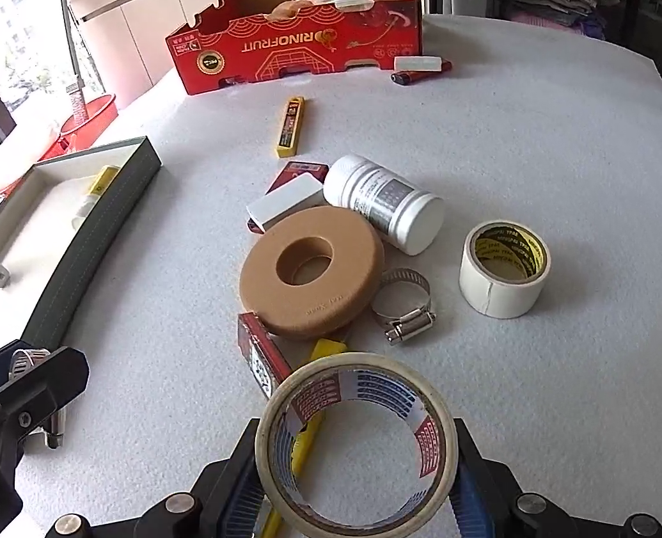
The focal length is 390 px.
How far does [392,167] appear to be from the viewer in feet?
0.955

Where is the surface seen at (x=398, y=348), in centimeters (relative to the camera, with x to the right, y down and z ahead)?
(3.5, 4.1, 20.0)

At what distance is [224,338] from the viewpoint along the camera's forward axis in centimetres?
22.1

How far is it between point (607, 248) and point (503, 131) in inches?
5.59

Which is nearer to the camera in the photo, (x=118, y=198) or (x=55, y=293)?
(x=55, y=293)

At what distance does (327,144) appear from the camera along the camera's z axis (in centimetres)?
32.2

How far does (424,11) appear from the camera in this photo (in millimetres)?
890

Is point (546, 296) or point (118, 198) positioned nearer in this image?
point (546, 296)

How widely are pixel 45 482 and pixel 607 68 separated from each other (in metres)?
0.731

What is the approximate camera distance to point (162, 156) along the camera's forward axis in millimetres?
364

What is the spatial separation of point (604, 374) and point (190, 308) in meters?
0.247

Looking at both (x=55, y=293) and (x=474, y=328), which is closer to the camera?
(x=474, y=328)

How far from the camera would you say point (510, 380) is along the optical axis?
0.179 m

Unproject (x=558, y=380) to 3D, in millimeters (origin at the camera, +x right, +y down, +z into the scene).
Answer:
(117, 55, 173)

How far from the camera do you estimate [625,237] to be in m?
0.222

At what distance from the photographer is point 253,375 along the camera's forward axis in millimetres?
204

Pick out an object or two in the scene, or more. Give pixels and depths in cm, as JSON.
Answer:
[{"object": "cream tape roll", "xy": [352, 366], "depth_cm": 10.4}]

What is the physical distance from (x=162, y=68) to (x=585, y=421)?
1728 millimetres
